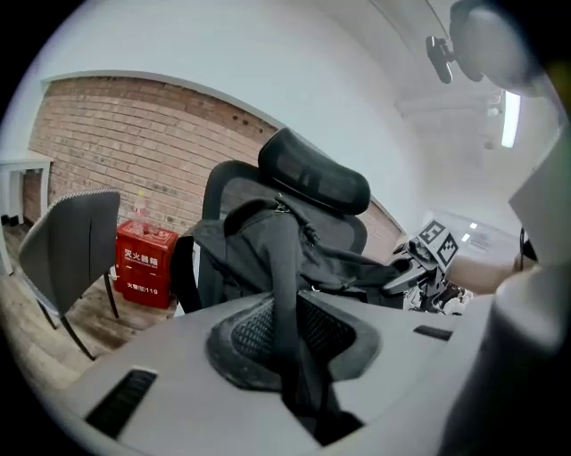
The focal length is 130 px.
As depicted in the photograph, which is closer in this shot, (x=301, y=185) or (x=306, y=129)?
(x=301, y=185)

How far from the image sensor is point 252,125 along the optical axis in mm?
739

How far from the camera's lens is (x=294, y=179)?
338 mm

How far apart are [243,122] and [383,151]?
4.578 ft

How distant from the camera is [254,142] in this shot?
78.5 cm

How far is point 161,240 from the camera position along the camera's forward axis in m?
0.59

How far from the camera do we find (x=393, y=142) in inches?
47.13

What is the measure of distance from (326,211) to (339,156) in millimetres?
805

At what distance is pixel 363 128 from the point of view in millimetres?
959

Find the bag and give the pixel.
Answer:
(267,240)

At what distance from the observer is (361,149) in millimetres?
1020

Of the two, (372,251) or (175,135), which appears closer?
(175,135)

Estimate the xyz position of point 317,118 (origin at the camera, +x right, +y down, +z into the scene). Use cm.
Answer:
(21.2, -75.8, 77.8)

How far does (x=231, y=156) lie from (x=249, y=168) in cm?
60.1

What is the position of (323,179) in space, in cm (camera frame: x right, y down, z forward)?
(10.3, -13.5, 35.9)

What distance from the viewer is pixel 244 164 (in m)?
0.30

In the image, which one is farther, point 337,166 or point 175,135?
point 175,135

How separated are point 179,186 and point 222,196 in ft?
2.17
